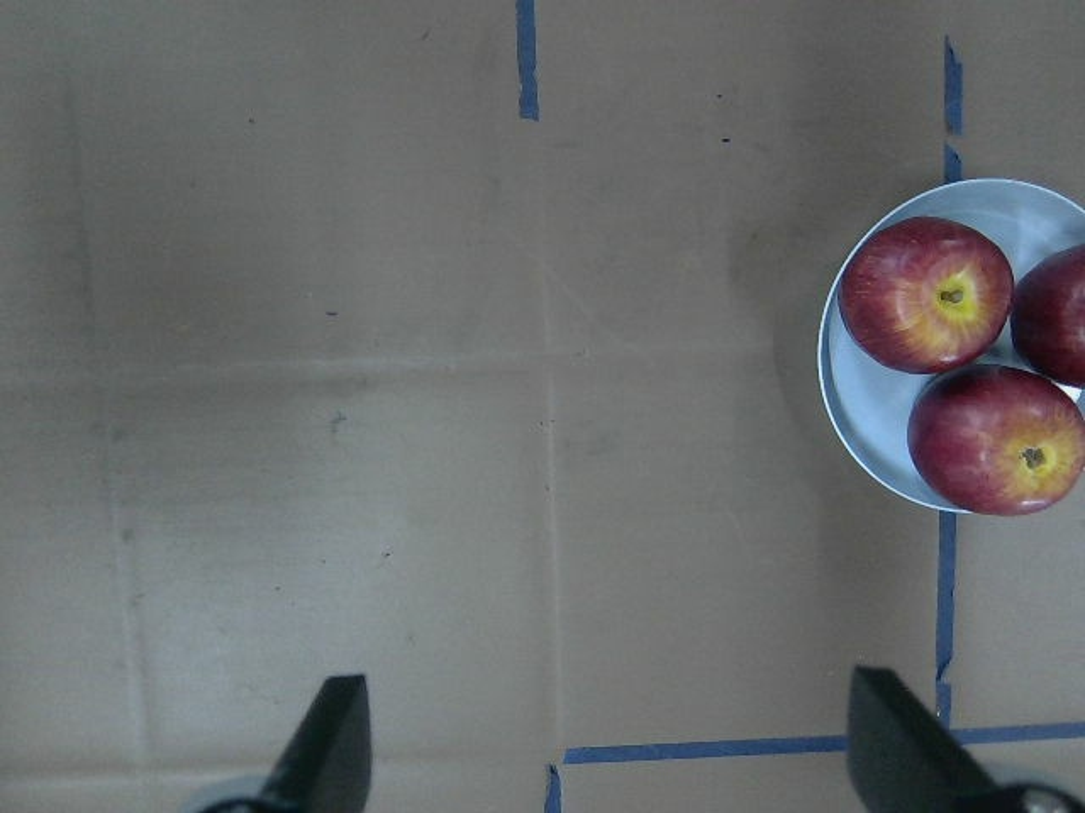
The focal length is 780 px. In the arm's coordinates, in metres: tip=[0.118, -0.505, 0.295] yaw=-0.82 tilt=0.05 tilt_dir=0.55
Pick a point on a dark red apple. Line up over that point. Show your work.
Dark red apple: at (1048, 297)
Where the gripper would land: (564, 485)
Gap right in the image ~ 0.246 m
Gap up in the image ~ 0.098 m
Image right, in the arm's axes = (cos(yaw), sin(yaw)) = (cos(-0.82), sin(-0.82)) = (0.682, -0.731)
Image up, in the arm's axes = (-sin(yaw), cos(yaw)) = (0.731, 0.682)
Move = gap right * image right + gap up * image up = 0.246 * (0.682, -0.731) + 0.098 * (0.731, 0.682) = (0.239, -0.113) m
Goal = tip + move = (0.118, -0.505) + (0.239, -0.113) = (0.357, -0.618) m
Length of the move = sqrt(0.239**2 + (-0.113)**2) = 0.264 m
Lined up before the move (within 0.02 m)? 0.264 >= 0.02, so no
